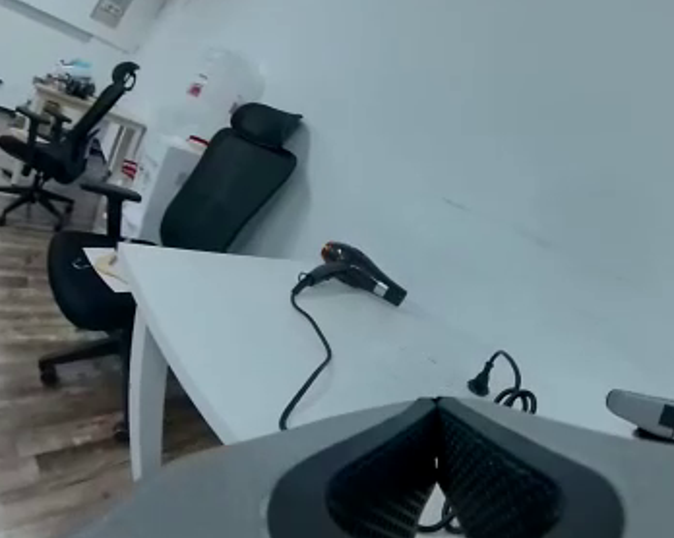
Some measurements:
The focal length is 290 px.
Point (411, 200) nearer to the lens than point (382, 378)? no
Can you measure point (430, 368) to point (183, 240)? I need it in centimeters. 104.3 cm
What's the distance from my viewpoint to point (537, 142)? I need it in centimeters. 59.0 cm
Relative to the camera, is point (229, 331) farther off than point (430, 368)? no
